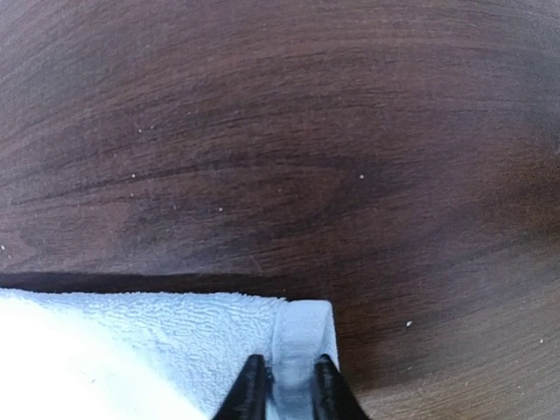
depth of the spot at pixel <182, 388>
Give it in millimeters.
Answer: 91 mm.
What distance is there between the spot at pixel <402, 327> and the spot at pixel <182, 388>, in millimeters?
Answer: 83 mm.
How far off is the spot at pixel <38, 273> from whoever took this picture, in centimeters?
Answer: 10.6 cm.
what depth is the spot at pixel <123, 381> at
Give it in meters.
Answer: 0.094 m.
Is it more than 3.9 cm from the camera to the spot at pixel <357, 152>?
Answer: Yes.
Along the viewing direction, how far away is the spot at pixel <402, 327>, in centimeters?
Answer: 9.5 cm.
